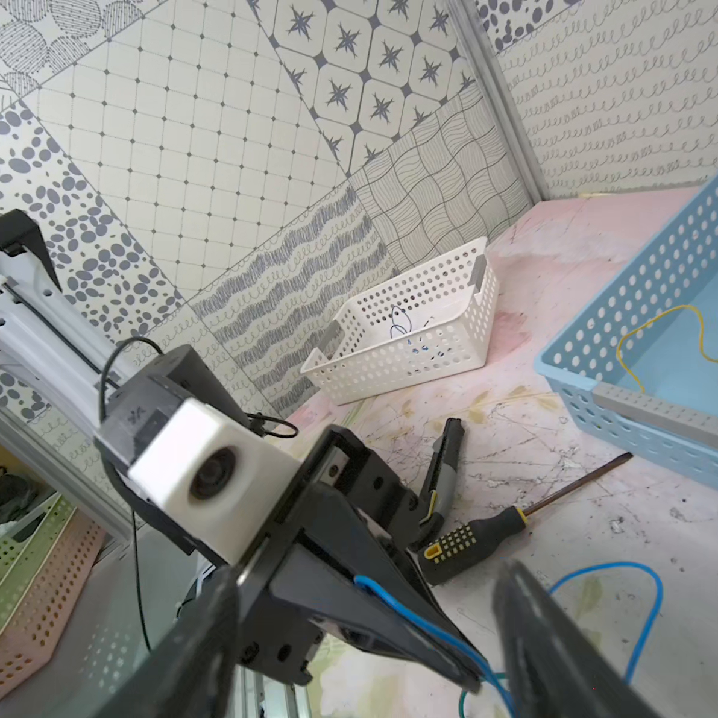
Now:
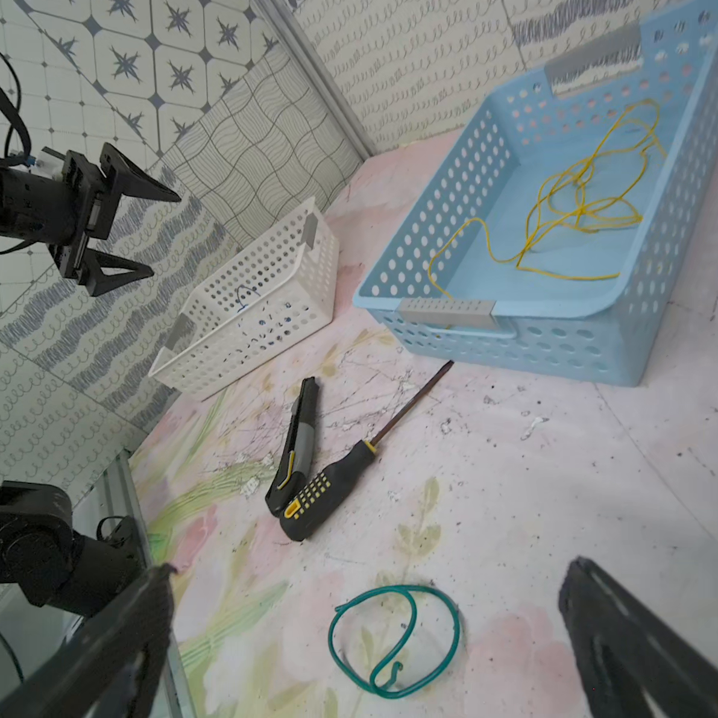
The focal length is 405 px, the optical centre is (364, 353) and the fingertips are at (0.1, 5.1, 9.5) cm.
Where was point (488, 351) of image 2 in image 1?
[689, 462]
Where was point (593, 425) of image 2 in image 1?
out of view
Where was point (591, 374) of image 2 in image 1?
out of view
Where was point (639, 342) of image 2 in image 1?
out of view
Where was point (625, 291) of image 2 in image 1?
out of view
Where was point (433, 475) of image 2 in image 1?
[595, 574]
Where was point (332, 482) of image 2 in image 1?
[478, 540]
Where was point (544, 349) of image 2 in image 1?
out of view
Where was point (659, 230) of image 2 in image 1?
out of view
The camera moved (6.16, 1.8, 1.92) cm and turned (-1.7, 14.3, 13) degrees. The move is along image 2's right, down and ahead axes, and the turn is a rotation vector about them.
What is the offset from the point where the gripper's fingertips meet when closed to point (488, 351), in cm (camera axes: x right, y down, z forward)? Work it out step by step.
Same point in image 1: (689, 462)
Lens distortion: small
Corrected for the turn = (689, 462) rotated by (1.7, -14.3, -13) degrees = (559, 380)
Disparity in x = 559 - 488 = 71 px
Pixels from centre = 559 - 364 = 195 px
Depth = (focal length · move right - pixels from centre · move ahead) / disparity = (405 · 6.16 - 195 · 1.92) / 71 = (2494.8 - 374.4) / 71 = 2120.4 / 71 = 29.9 cm
Right of the camera = (x - centre x) · depth / focal length = (488 - 364) · 29.9 / 405 = 9.2 cm
Down from the camera = (y - centre y) · depth / focal length = (351 - 353) · 29.9 / 405 = -0.1 cm
Offset = (right, down, depth) - fingertips = (9.2, -0.1, 29.9) - (0.1, 5.1, 9.5) = (9.1, -5.2, 20.4) cm
Between the fingers? no
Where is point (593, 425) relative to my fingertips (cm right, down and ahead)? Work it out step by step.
Same point in image 1: out of view, so can't triangulate
Estimated depth ≈ 24.8 cm
Right of the camera ≈ 14.0 cm
Down from the camera ≈ 4.1 cm
Offset = (right, down, depth) - fingertips = (14.0, 4.1, 24.8) - (0.1, 5.1, 9.5) = (13.9, -1.0, 15.3) cm
Between the fingers? no
